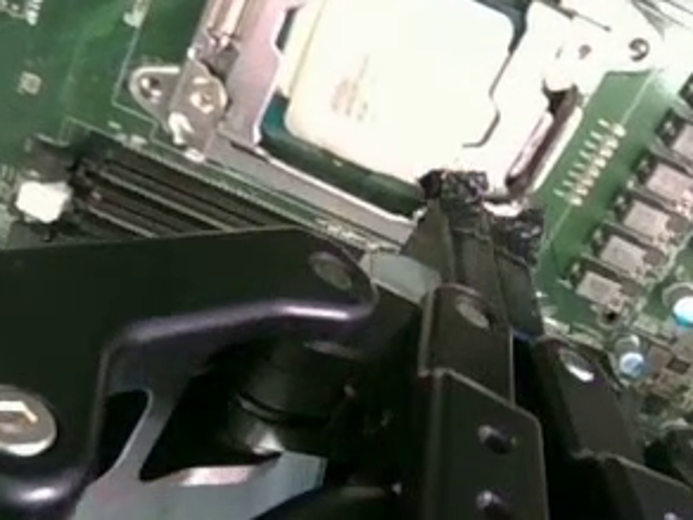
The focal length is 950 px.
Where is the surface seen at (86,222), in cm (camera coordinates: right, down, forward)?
(-6.1, -0.9, 22.6)

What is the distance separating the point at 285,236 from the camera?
0.379 ft

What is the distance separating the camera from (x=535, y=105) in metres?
0.206

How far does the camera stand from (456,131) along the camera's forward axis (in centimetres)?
20.9

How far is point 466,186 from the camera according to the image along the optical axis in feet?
0.543

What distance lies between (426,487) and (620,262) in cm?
15.6

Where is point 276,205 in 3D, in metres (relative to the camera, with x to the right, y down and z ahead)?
(-0.017, -0.013, 0.229)

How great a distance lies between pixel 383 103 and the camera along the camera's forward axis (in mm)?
207

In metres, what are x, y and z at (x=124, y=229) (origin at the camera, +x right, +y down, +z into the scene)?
(-0.053, -0.007, 0.232)

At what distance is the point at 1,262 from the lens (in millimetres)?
88

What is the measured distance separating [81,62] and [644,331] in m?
0.152

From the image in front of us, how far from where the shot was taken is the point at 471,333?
0.114m

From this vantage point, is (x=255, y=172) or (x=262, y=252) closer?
(x=262, y=252)

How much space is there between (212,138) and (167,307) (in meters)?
0.133

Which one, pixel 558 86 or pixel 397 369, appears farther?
pixel 558 86

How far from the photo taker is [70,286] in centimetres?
9.0

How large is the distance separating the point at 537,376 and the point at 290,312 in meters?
0.035

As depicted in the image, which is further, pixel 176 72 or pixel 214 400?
pixel 176 72

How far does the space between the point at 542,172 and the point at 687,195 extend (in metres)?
0.038

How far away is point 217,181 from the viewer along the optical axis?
22.7 cm

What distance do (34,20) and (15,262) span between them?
0.458 ft
